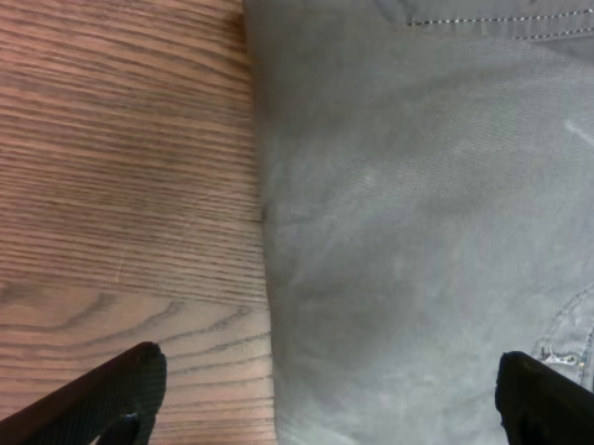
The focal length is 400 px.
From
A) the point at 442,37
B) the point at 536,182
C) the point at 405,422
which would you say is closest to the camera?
the point at 442,37

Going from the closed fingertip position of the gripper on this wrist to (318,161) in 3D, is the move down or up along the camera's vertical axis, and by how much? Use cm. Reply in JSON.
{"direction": "up", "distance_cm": 5.9}

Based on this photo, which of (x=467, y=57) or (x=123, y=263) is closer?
(x=467, y=57)

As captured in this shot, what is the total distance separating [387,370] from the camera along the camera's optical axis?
0.20m

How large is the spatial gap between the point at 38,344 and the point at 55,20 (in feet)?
0.47

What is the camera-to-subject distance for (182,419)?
21.6 cm

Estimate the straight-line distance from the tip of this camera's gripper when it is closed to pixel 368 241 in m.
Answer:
0.09

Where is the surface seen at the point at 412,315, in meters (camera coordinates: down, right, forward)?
(0.045, 0.056, 0.190)

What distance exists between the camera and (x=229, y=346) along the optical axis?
0.20m

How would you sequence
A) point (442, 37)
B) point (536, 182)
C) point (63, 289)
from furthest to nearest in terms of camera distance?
point (63, 289) → point (536, 182) → point (442, 37)

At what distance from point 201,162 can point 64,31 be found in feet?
0.21

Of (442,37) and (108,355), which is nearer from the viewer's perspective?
(442,37)

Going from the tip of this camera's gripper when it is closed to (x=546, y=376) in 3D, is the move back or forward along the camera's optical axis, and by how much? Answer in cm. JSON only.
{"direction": "back", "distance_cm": 2.2}

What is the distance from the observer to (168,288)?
188mm

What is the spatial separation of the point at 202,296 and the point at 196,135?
0.240ft

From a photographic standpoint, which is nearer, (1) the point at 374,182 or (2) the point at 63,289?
(1) the point at 374,182

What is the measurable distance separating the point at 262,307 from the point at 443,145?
0.11 meters

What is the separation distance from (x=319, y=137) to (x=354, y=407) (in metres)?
0.14

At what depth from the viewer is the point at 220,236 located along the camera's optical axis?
0.589 feet

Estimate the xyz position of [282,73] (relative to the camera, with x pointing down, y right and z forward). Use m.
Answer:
(-0.057, -0.005, 0.154)

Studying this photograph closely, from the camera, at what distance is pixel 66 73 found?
15.6 centimetres

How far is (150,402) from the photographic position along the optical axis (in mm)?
93

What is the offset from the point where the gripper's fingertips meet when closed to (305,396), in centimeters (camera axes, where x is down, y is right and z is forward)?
(5.7, -0.4, 11.6)

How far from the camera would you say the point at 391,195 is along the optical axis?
0.17 m

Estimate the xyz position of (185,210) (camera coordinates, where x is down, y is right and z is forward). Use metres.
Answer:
(-0.005, -0.047, 0.175)

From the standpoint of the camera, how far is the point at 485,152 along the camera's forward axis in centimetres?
16.3

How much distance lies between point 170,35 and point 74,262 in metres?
0.10
